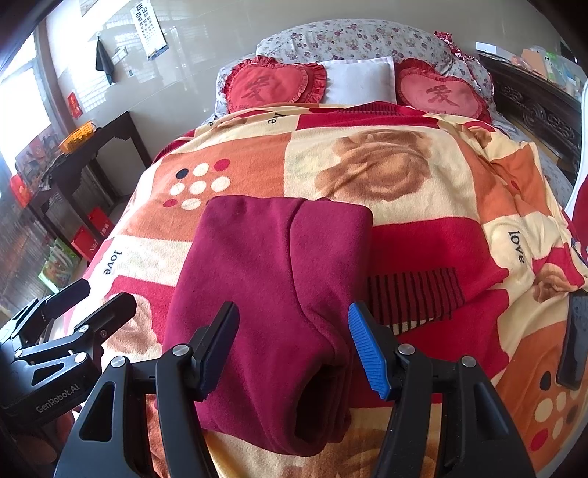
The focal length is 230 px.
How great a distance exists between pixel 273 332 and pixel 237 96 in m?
0.913

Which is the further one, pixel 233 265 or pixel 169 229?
pixel 169 229

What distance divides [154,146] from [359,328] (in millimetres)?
1933

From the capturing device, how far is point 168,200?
393 mm

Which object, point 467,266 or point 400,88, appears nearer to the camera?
point 467,266

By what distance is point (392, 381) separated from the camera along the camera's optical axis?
0.200 ft

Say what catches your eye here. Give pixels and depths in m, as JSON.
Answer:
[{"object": "garment", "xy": [272, 287], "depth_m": 0.180}]

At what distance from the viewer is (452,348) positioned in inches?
6.26

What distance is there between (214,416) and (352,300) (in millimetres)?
133

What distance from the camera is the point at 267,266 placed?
0.197 metres

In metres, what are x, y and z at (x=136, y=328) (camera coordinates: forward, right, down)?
(0.241, -0.217, 0.111)

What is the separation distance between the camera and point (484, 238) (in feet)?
0.755

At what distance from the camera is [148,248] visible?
12.82 inches

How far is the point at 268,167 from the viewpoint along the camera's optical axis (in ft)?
1.162

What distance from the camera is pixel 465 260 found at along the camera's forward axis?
21.1 centimetres

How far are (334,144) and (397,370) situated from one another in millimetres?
340

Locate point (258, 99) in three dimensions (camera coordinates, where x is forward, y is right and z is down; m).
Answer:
(0.694, -0.134, -0.539)

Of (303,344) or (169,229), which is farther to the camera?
(169,229)
